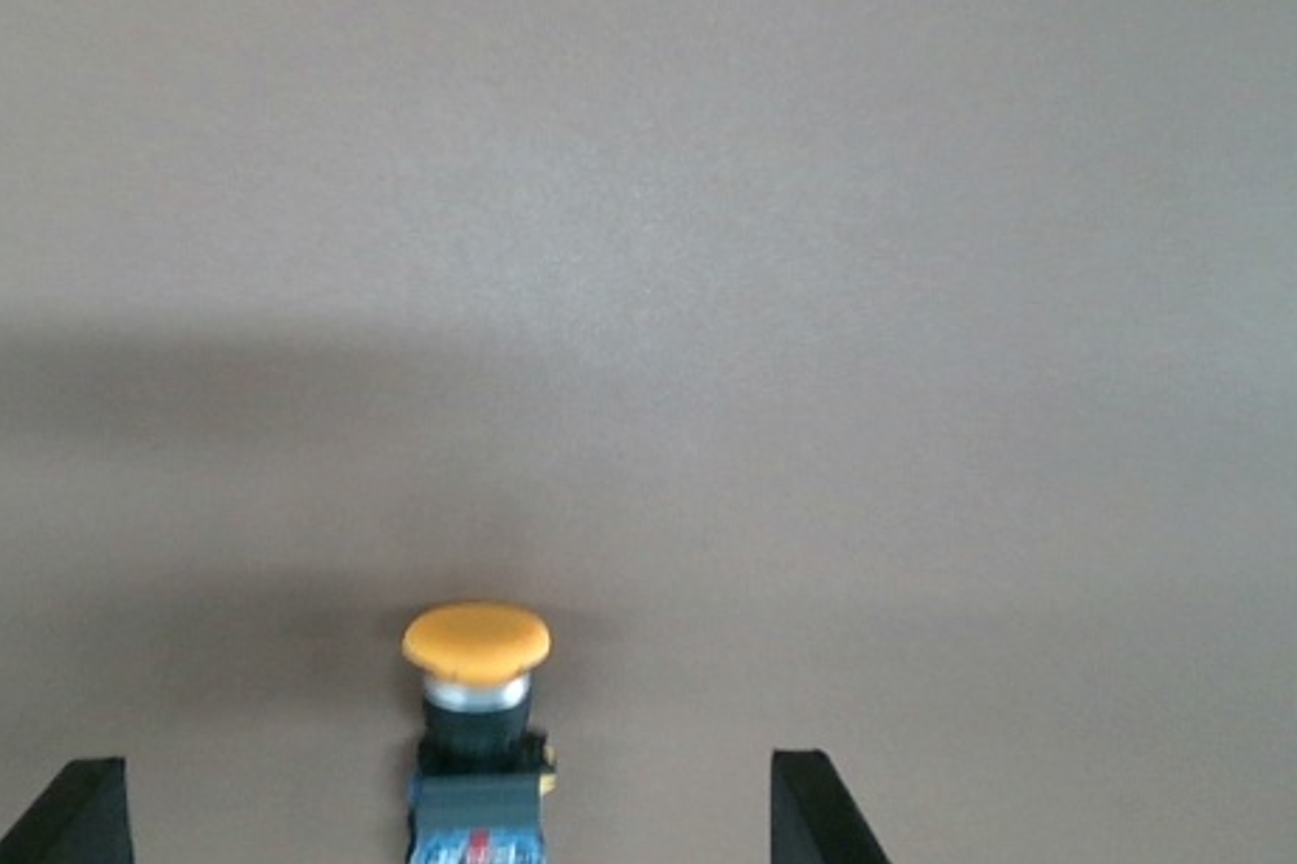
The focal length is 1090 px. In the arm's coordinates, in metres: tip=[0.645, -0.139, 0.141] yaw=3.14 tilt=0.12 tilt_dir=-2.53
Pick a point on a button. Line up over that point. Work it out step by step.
Button: pixel (476, 780)
Spot straight below the gripper: (428, 570)
Error right in the picture ≈ 0.012 m
Error up in the picture ≈ -0.056 m
Picture right, in the arm's axes = (cos(yaw), sin(yaw)) = (cos(3.14), sin(3.14)) = (-1.000, 0.002)
Picture up, in the arm's axes = (-sin(yaw), cos(yaw)) = (-0.002, -1.000)
Move = error right × picture right + error up × picture up = 0.012 × (-1.000, 0.002) + (-0.056) × (-0.002, -1.000) = (-0.012, 0.056) m
New position = tip + move = (0.645, -0.139) + (-0.012, 0.056) = (0.633, -0.083) m
Length of the move = √((-0.012)² + 0.056²) = 0.057 m
Lined up to begin with (within 0.02 m)? 0.057 ≥ 0.02, so no
